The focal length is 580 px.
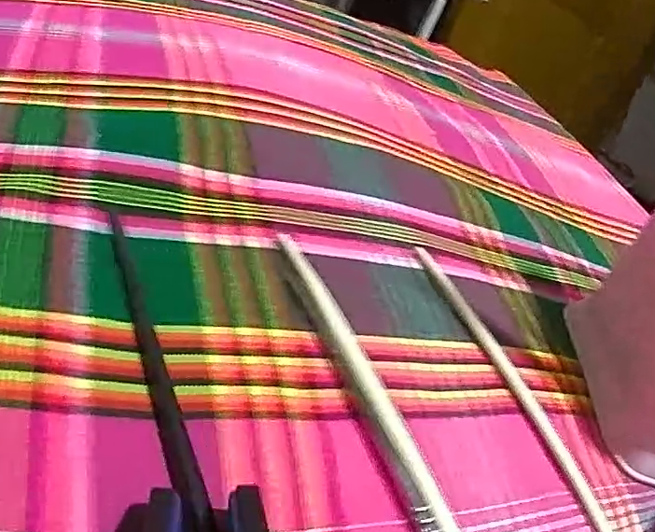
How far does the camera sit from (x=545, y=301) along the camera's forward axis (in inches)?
10.61

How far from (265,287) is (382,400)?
5.2 centimetres

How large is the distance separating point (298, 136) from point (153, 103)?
67mm

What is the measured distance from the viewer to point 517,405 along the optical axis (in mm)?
197

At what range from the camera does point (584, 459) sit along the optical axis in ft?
0.647

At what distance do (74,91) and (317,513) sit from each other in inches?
7.69

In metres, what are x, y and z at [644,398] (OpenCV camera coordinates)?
(0.133, 0.047, 0.207)

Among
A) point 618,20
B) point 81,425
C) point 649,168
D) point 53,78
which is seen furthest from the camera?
point 649,168

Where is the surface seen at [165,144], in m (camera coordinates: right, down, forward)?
(-0.062, -0.049, 0.217)

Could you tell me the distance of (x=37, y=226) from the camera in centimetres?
16.1

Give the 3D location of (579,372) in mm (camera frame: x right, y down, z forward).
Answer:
(116, 43, 241)

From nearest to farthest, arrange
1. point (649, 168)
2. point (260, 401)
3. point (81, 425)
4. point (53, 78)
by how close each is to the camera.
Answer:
point (81, 425), point (260, 401), point (53, 78), point (649, 168)

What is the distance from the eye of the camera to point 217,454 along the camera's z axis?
0.133m

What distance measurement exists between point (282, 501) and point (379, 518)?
2.8 centimetres

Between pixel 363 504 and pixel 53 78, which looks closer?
pixel 363 504

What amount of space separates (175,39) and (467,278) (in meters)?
0.201

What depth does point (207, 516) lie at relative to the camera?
4.62 inches

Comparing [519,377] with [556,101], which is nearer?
[519,377]

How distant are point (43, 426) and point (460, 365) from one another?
0.456 ft

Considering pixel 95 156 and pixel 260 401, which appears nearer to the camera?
pixel 260 401

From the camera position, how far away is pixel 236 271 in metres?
0.184

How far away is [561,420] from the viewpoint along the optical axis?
206 mm

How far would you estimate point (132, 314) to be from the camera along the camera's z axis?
0.502 ft
